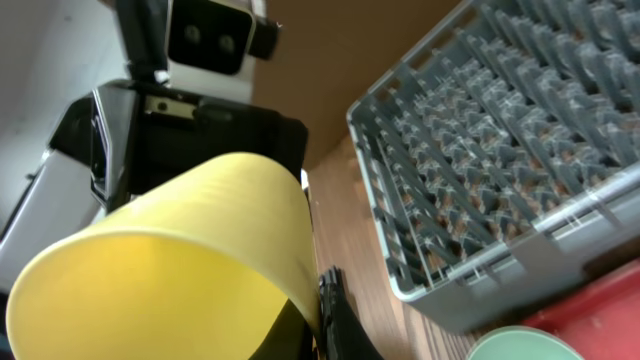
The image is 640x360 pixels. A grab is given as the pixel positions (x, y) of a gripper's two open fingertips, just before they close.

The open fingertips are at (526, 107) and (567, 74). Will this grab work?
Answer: No

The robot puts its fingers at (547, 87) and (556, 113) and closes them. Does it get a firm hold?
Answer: No

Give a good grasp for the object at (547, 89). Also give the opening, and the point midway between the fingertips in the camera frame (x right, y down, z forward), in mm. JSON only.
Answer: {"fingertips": [[536, 103], [564, 86]], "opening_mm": 37, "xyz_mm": [327, -118, 451]}

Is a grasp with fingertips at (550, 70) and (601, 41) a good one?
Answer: Yes

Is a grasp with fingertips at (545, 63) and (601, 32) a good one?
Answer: Yes

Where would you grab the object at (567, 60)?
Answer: [[549, 73], [602, 38]]

